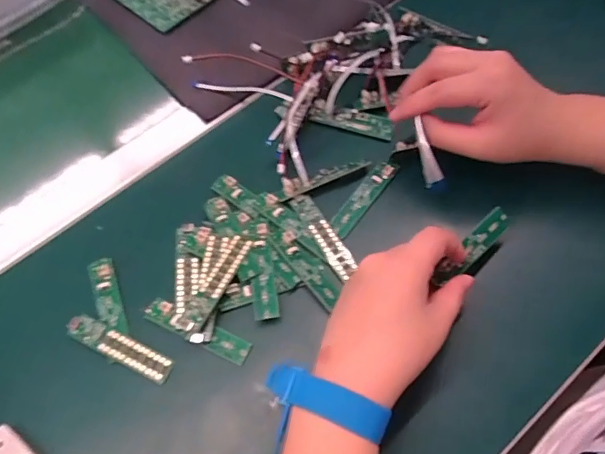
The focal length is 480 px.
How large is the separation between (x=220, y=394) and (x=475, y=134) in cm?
25.7

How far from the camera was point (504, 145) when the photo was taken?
0.344m

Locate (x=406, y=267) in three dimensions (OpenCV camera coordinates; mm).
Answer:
(62, 24, 288)

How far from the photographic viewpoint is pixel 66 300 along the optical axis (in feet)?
1.293

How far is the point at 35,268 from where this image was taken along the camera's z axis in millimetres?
402

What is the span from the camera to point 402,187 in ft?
1.355

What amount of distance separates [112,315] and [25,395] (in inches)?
3.19

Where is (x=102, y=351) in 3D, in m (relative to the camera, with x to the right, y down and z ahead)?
(-0.145, 0.090, 0.350)

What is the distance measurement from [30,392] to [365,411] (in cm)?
25.0

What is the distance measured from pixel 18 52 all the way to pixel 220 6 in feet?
0.742

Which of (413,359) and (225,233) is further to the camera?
(225,233)

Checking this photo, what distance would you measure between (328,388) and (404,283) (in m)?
0.074

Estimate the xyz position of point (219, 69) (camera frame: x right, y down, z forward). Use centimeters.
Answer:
(-7.8, -14.8, 45.3)

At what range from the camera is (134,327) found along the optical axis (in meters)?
0.359

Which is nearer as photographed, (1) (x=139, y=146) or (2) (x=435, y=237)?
(2) (x=435, y=237)

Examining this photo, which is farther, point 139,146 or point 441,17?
point 441,17

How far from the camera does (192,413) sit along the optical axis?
13.18 inches

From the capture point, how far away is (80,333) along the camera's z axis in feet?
1.167

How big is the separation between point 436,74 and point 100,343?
0.312 m

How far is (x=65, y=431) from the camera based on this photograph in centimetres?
33.5

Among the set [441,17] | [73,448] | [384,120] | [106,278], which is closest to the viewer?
[73,448]

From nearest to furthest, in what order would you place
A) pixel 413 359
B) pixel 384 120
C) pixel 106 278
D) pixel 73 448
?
pixel 413 359 → pixel 73 448 → pixel 106 278 → pixel 384 120

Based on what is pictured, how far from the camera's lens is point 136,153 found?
0.453 m
